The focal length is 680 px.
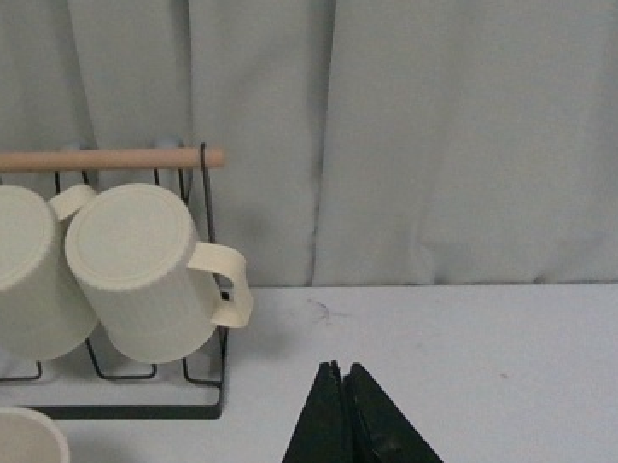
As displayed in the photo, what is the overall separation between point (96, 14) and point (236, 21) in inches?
3.57

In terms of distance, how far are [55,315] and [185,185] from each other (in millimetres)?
122

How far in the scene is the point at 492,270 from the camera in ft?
1.96

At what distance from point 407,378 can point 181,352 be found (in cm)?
17.5

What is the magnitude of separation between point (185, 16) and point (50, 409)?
0.28 m

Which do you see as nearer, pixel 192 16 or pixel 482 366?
pixel 192 16

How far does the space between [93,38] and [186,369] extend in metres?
0.24

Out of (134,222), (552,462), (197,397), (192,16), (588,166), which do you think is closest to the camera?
(134,222)

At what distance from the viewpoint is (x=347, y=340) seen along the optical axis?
1.795ft

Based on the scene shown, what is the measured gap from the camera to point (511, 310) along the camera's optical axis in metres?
0.59

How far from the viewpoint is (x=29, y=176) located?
1.510 feet

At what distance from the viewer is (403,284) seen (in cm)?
60.7

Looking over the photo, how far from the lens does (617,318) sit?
578mm

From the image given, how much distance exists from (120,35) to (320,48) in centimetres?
13.4

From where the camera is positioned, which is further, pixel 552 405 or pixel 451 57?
pixel 552 405

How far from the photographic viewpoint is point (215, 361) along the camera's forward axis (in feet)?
1.69

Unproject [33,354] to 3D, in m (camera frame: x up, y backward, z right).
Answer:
(-0.080, -0.430, -0.179)

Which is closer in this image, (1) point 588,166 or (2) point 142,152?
(2) point 142,152

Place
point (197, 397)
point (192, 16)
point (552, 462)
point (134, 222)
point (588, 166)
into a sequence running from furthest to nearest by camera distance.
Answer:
point (588, 166)
point (197, 397)
point (552, 462)
point (192, 16)
point (134, 222)

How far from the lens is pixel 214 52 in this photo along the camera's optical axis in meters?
0.45

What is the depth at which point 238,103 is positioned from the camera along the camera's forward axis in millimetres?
475

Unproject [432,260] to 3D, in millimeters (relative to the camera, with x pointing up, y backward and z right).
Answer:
(-25, -586, 104)

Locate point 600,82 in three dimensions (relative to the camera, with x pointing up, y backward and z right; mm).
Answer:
(103, -481, 200)
